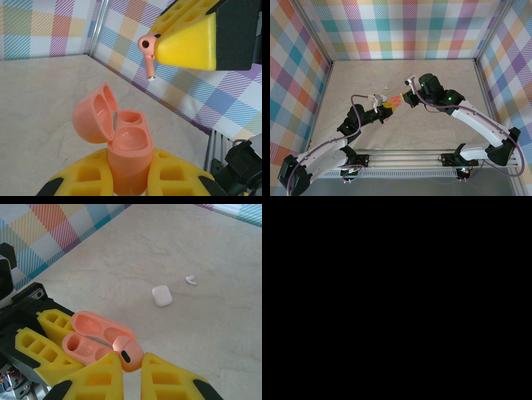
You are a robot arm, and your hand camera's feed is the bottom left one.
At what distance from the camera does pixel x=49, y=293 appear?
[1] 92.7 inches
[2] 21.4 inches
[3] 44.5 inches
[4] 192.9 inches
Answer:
2
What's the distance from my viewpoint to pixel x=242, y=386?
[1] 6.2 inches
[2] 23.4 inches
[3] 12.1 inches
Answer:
3
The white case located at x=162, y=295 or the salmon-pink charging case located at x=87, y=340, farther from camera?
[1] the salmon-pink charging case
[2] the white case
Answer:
2
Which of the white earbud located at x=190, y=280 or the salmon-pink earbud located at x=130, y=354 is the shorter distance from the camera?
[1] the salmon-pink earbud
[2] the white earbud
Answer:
1
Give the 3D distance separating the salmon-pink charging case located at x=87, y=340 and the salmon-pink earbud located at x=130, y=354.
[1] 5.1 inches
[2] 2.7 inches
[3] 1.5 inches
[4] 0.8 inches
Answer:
2
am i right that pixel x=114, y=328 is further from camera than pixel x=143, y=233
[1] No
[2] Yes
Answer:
1
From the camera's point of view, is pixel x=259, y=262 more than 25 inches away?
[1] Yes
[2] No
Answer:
2
